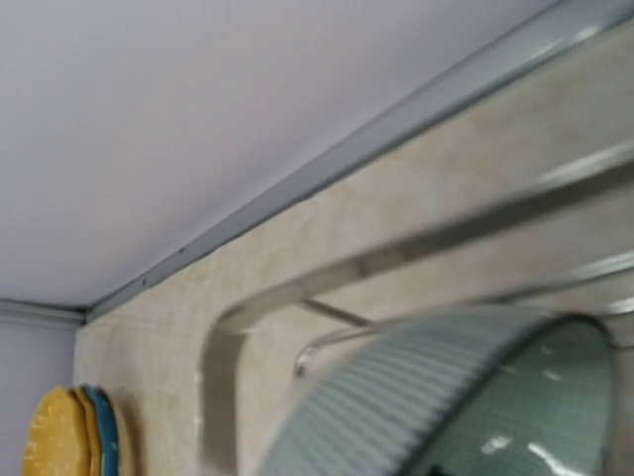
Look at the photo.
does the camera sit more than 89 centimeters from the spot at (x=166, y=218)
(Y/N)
N
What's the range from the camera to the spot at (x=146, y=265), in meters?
around 0.556 meters
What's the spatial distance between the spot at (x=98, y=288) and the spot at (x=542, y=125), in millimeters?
around 606 millimeters
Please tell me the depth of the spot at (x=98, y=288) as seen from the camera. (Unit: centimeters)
around 65.1 centimeters
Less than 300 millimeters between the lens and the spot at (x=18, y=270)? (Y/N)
N
